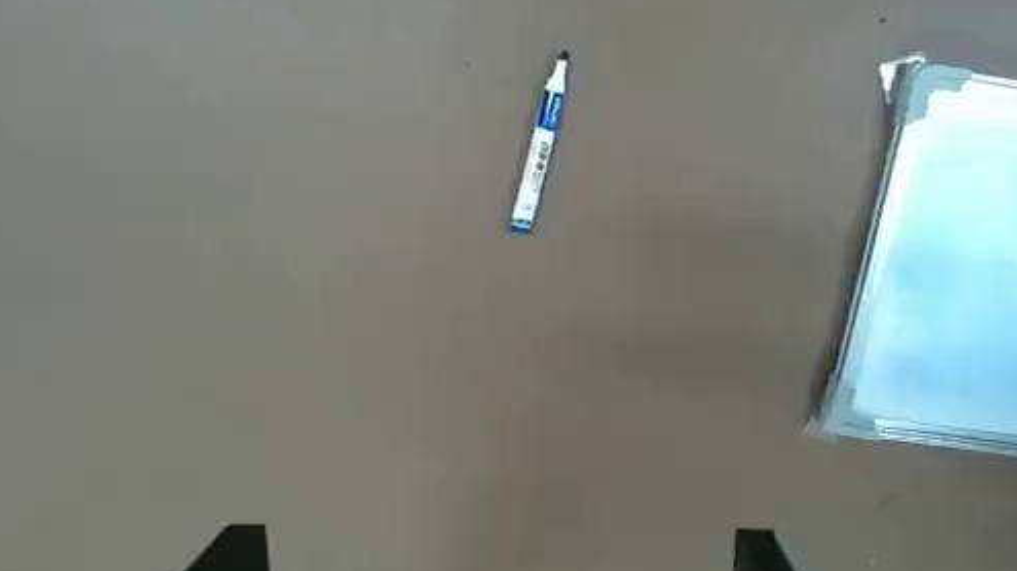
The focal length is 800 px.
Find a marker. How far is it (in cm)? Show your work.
Pixel: (555, 87)
Endpoints: (519, 233), (566, 52)
Apparent size = sqrt((566 - 519)^2 + (233 - 52)^2) = 187 px
Actual size: about 13.7 cm
Depth = focal length * actual size / apparent size = 800 * 13.7 / 187 = 58.6 cm
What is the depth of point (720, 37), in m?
0.59
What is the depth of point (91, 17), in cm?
56.8
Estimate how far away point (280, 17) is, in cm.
57.4
